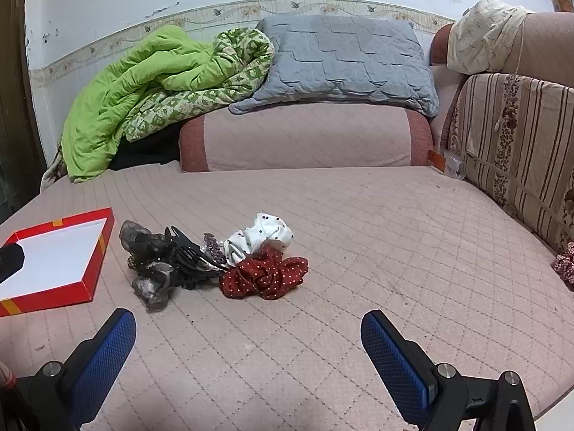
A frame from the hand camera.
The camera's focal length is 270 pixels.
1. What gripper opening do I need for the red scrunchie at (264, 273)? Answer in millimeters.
~56 mm
